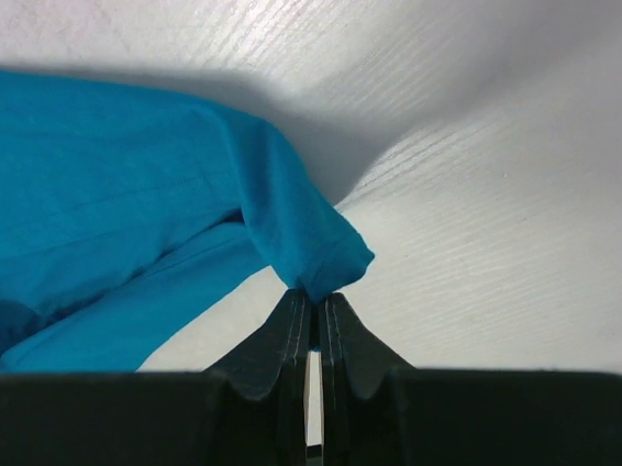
[request] Along the viewing direction, how far away is the spot at 488,185?
[reply] That's 17.5 centimetres.
[request] Check if the spot at 591,152 is closer to camera than the spot at 159,312.
[reply] Yep
[request] Report the depth value at the spot at 361,139.
[reply] Somewhere near 17.7 centimetres.
